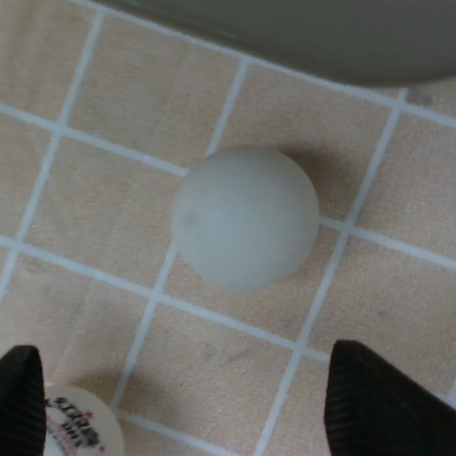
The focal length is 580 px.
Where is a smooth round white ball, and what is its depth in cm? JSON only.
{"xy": [246, 203], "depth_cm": 16.8}
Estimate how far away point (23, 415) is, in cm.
10.4
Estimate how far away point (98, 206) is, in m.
0.185
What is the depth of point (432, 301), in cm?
17.8
